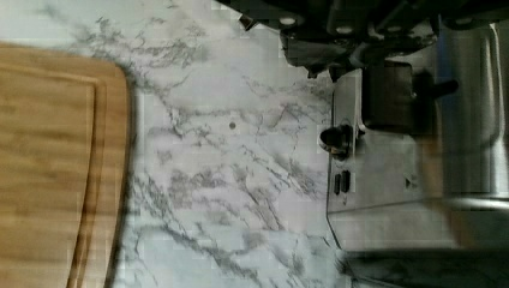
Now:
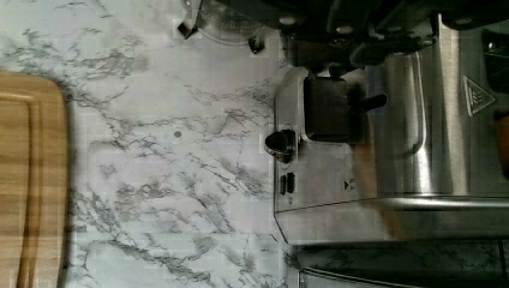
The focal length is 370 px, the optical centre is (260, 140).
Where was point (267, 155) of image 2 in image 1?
[322, 153]
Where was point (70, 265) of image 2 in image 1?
[122, 247]
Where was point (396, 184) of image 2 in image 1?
[467, 182]
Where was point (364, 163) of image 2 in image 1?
[429, 158]
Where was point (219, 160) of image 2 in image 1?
[272, 154]
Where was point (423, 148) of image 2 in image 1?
[500, 141]
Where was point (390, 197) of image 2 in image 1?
[460, 197]
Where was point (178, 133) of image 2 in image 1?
[233, 125]
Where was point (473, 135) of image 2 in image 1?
out of view
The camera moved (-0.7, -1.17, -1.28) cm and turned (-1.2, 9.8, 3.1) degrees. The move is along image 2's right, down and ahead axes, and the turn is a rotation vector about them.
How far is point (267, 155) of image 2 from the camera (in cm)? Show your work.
Same point in image 1: (322, 153)
Lens distortion: small
Without the rotation = (322, 153) rotated by (1.2, -9.8, -3.1) degrees = (259, 143)
Disparity in y = 143 - 155 = -12 px
Pixels from centre = 143 - 140 = 3 px
Depth = (focal length × move down - pixels from centre × move ahead) / disparity = (370 × (-1.17) - 3 × (-1.28)) / (-12) = (-432.9 - (-3.84)) / (-12) = -429.06 / (-12) = 35.8 cm
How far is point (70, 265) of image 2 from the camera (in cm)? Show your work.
Same point in image 1: (122, 247)
Lens distortion: small
Without the rotation = (122, 247) rotated by (1.2, -9.8, -3.1) degrees = (52, 257)
Disparity in x = 52 - 70 = -18 px
Pixels from centre = 52 - 260 = -208 px
Depth = (focal length × move right - pixels from centre × move ahead) / disparity = (370 × (-0.7) - (-208) × (-1.28)) / (-18) = (-259 - 266.24) / (-18) = -525.24 / (-18) = 29.2 cm
